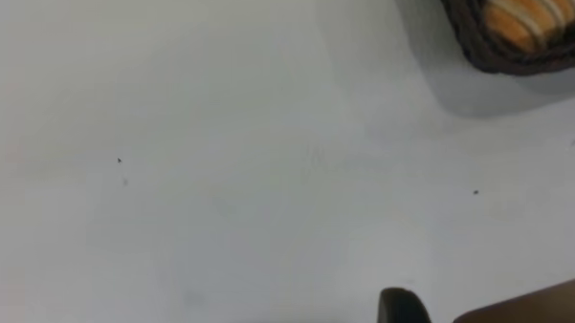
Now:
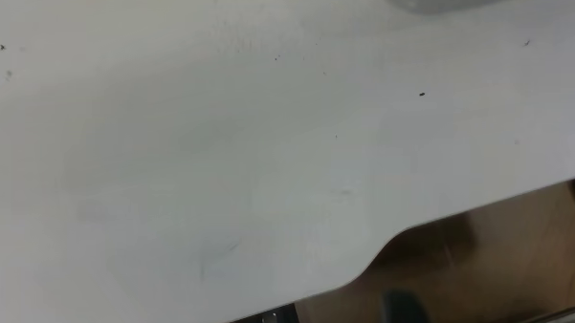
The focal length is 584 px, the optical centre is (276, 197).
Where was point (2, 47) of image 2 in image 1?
[118, 157]
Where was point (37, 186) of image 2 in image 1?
[148, 275]
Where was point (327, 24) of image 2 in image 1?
[390, 130]
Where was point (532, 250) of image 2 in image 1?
out of view
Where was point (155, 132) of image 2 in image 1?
[243, 227]
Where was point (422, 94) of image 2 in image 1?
[476, 191]
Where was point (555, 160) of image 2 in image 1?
out of view
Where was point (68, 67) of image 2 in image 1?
[172, 173]
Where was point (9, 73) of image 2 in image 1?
[124, 179]
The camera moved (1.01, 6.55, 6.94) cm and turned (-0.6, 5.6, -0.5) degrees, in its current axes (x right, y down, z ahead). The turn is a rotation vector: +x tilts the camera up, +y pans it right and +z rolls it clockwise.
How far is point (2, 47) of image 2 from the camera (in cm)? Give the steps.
Same point in image 1: (118, 157)
Lens distortion: small
Corrected for the turn = (118, 157) rotated by (0.6, -5.6, 0.5) degrees = (55, 148)
Parallax in y = 148 - 47 = 101 px
Pixels from centre = 148 - 197 = -49 px
Depth = (focal length · move down - pixels from centre · move ahead) / parallax = (584 · 6.55 - (-49) · 6.94) / 101 = (3825.2 - (-340.06)) / 101 = 4165.26 / 101 = 41.2 cm
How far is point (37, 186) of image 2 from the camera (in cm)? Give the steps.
Same point in image 1: (148, 275)
Lens distortion: small
Corrected for the turn = (148, 275) rotated by (0.6, -5.6, 0.5) degrees = (86, 269)
Parallax in y = 269 - 186 = 83 px
Pixels from centre = 269 - 197 = 72 px
Depth = (focal length · move down - pixels from centre · move ahead) / parallax = (584 · 6.55 - 72 · 6.94) / 83 = (3825.2 - 499.68) / 83 = 3325.52 / 83 = 40.1 cm
